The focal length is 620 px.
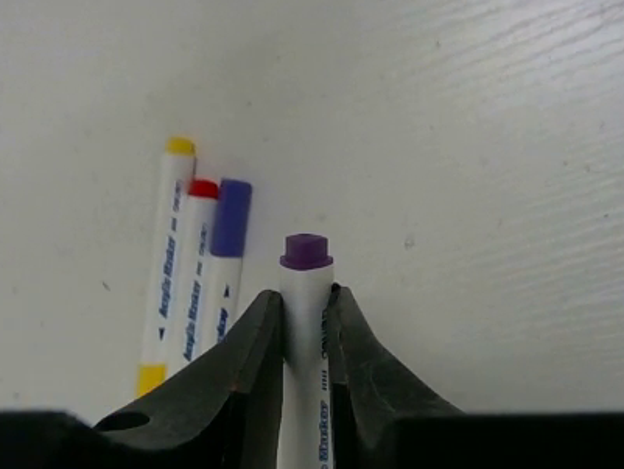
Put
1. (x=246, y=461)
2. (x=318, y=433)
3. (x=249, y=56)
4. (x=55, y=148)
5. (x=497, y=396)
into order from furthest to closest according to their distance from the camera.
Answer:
1. (x=55, y=148)
2. (x=249, y=56)
3. (x=497, y=396)
4. (x=318, y=433)
5. (x=246, y=461)

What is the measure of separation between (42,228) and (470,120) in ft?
0.631

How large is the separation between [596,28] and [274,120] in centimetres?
12.0

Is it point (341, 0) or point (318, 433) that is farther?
point (341, 0)

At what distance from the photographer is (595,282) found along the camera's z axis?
0.674 feet

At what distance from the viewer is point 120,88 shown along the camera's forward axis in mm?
263

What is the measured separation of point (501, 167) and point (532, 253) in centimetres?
3.2

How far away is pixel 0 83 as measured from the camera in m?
0.284

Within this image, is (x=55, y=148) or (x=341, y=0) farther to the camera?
(x=55, y=148)

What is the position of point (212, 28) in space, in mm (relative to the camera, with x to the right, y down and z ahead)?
(-40, -83, 248)

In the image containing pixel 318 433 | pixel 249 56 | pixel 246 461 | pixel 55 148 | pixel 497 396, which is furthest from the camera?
pixel 55 148

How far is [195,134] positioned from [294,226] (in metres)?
0.057

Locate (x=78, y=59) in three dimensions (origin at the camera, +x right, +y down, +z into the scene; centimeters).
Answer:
(-10.2, -7.6, 26.9)

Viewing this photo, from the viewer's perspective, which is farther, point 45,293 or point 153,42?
point 45,293

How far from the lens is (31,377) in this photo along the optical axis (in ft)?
0.936

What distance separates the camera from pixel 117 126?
26.4cm

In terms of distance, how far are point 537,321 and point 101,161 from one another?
0.189 meters

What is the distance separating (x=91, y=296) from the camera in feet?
0.894

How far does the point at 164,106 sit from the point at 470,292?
14.4 cm

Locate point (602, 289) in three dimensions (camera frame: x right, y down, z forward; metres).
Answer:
(0.099, 0.018, 0.205)

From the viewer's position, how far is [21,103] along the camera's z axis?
281 millimetres

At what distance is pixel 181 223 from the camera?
251 mm

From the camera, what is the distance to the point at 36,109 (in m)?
0.278
